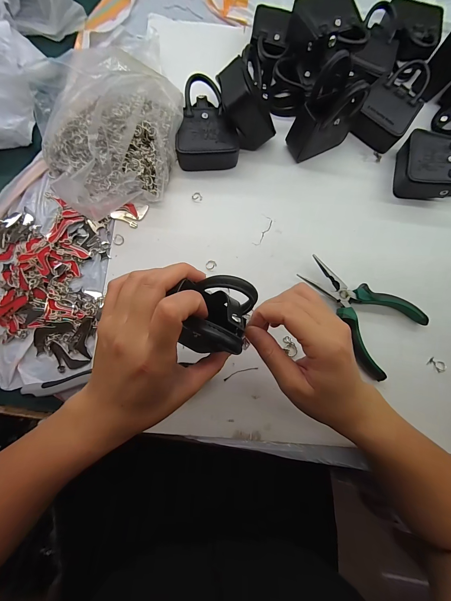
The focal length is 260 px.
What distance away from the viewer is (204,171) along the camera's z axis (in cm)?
33.7

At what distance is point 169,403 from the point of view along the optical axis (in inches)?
7.66

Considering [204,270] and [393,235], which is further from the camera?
[393,235]

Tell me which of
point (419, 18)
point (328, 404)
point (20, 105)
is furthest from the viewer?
point (419, 18)

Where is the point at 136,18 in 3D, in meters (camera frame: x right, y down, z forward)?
(-0.129, -0.407, 0.370)

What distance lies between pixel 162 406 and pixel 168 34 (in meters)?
0.489

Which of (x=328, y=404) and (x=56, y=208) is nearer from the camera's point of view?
(x=328, y=404)

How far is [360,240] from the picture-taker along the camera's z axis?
341 mm

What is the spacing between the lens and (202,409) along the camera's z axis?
291mm

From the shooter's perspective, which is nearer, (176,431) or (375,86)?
(176,431)

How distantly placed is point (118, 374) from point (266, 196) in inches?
10.98

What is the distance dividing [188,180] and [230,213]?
70 millimetres

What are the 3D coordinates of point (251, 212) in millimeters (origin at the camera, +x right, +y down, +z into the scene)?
(33, -115, 333)

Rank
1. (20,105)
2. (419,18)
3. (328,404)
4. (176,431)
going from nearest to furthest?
(328,404) < (176,431) < (20,105) < (419,18)

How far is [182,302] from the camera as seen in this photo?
158 mm

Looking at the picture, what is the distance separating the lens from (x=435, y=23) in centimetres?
35.3

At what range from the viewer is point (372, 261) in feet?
1.113

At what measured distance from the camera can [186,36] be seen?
1.210 ft

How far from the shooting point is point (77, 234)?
0.317 m

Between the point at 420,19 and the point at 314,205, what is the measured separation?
0.980 feet

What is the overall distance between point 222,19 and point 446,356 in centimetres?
55.8

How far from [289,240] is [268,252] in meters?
0.032

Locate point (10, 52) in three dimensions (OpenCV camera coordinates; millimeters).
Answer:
(-255, -295, 305)
